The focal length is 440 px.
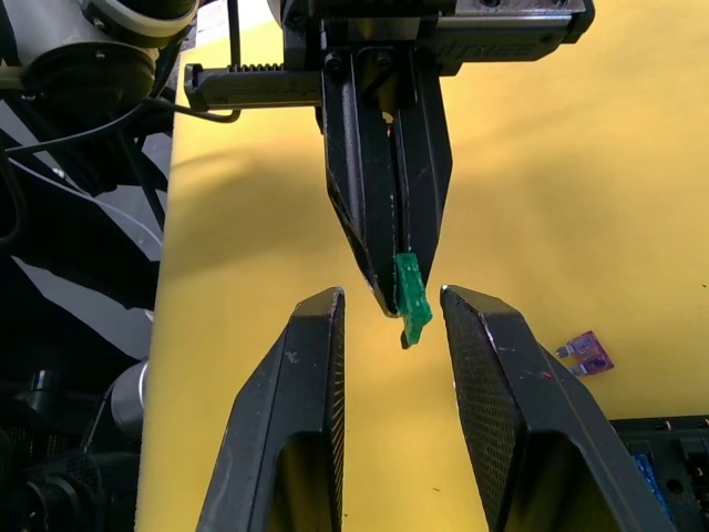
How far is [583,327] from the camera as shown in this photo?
0.210m

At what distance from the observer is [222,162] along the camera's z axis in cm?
34.1

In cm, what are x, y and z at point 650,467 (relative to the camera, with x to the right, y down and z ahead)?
(10.4, 7.3, 15.7)

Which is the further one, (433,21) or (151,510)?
(151,510)

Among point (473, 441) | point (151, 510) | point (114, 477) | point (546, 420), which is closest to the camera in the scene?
point (546, 420)

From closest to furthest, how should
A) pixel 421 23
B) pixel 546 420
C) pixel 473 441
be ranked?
1. pixel 546 420
2. pixel 473 441
3. pixel 421 23

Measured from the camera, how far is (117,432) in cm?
41.1

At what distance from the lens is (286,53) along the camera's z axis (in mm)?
128

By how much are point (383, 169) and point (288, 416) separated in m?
0.068

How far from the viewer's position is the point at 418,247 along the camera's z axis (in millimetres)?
108

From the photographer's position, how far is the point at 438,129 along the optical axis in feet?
0.394

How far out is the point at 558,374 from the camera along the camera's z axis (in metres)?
0.067

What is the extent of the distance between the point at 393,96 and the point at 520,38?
0.047 metres

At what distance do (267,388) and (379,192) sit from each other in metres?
0.058

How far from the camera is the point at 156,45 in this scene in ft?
0.766

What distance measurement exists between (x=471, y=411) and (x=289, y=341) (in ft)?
0.116

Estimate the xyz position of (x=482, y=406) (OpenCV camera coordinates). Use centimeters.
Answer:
(2.1, 2.4, 7.4)

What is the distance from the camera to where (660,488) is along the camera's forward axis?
0.506 ft

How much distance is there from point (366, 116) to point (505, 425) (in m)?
0.083

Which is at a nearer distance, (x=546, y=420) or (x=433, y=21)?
(x=546, y=420)

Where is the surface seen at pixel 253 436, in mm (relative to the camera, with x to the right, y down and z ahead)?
(-14, 24, 60)

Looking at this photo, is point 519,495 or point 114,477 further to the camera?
point 114,477
